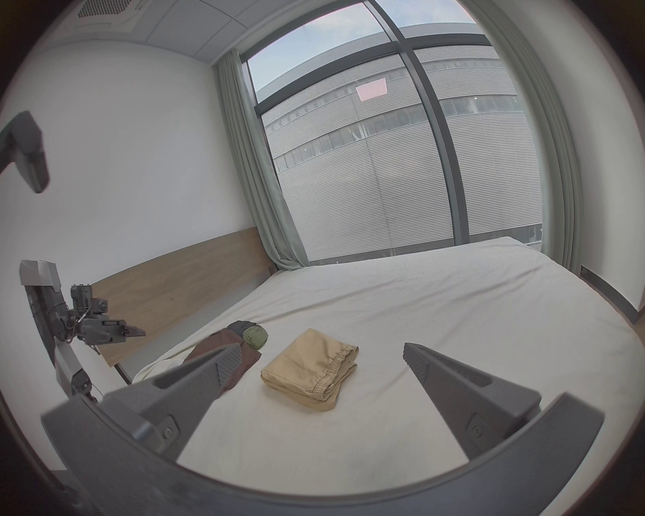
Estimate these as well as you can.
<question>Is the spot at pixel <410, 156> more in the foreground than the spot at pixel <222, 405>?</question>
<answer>no</answer>
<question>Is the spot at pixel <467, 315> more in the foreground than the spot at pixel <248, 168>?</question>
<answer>yes</answer>
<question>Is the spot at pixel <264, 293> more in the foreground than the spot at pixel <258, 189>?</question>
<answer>yes</answer>
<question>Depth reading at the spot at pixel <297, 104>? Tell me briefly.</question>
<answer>Around 1.24 metres.</answer>
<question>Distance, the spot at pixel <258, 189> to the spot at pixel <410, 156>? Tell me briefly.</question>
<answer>Just about 1.25 metres.</answer>
